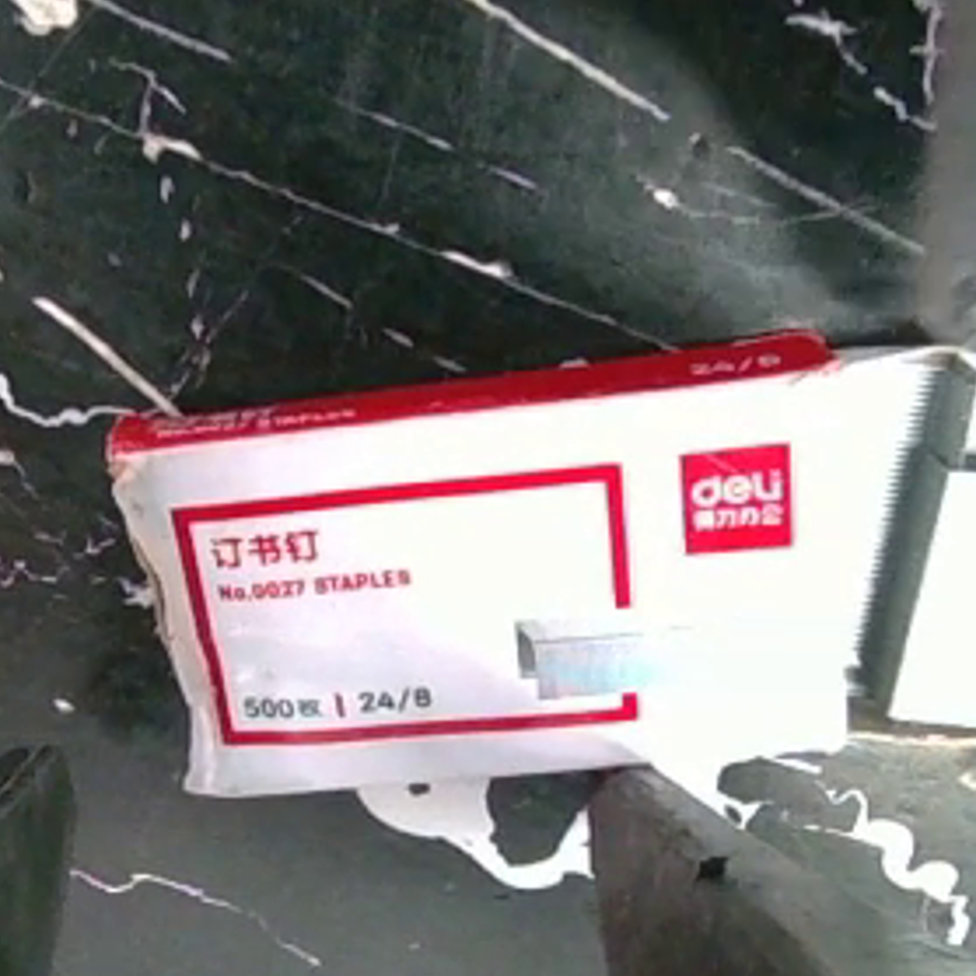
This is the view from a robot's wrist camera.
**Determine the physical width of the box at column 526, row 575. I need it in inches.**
That'd be about 1.5 in.

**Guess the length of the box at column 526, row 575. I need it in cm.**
Probably 6.4 cm.

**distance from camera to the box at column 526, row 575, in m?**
Roughly 0.130 m from the viewpoint.

